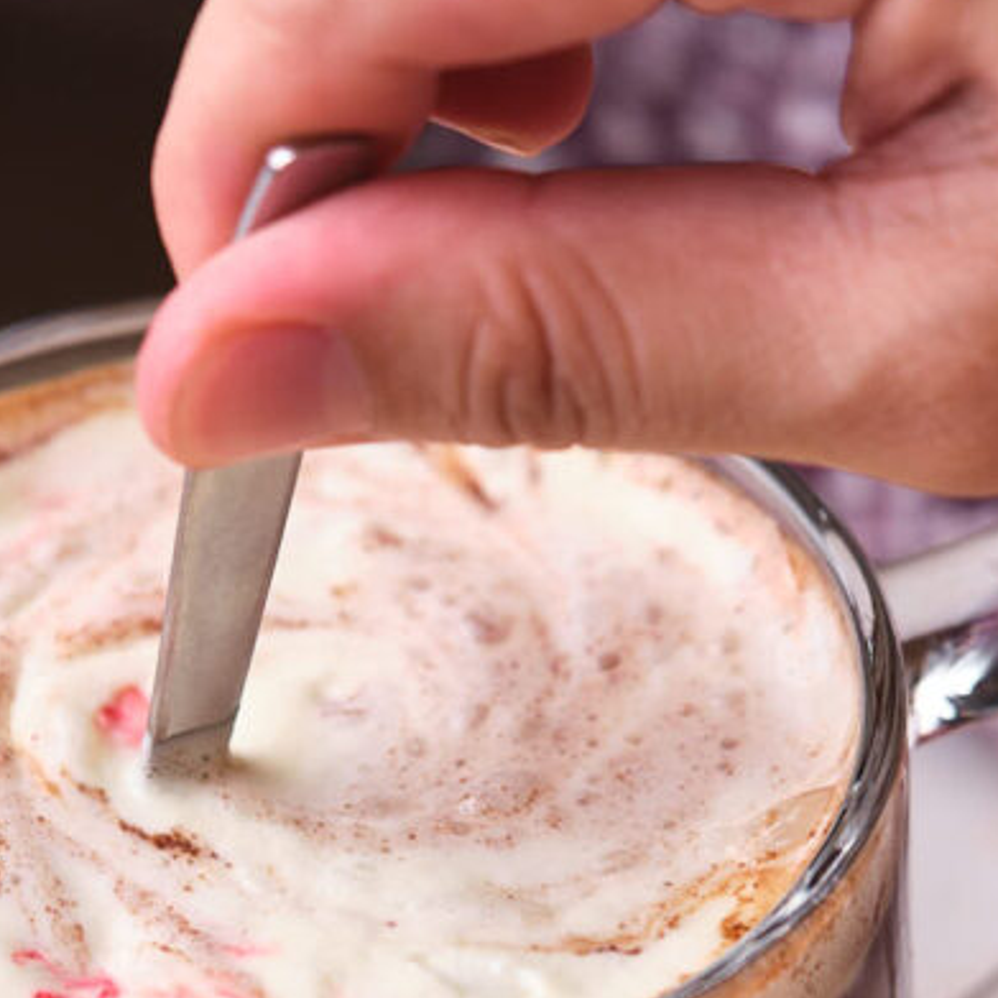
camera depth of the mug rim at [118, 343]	38.9 cm.
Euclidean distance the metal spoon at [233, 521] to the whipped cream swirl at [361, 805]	2.3 cm.
